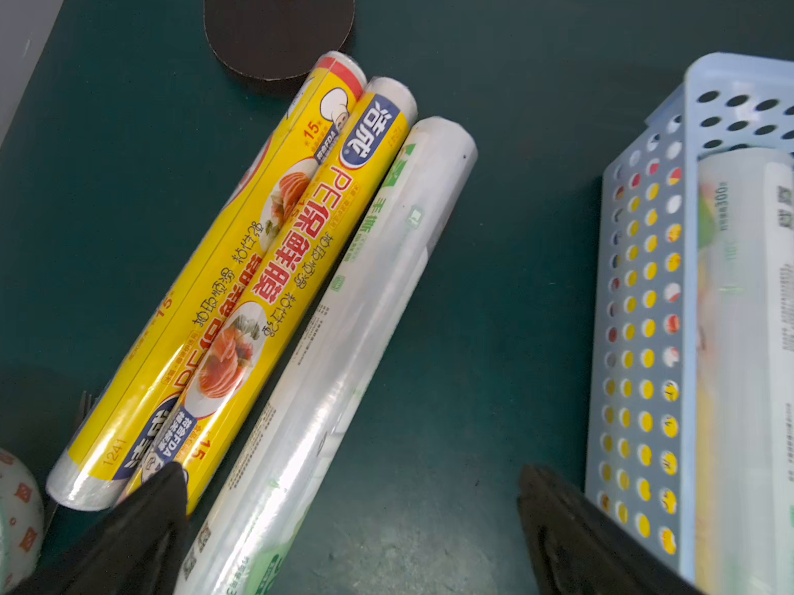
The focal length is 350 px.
alignment offset from the gripper's centerline to the slim white cylindrical plastic-wrap roll at 237,552: left: 2.3 inches / down: 3.9 inches
fingers to the slim white cylindrical plastic-wrap roll at 237,552 forward along the gripper's axis: 1.4 inches
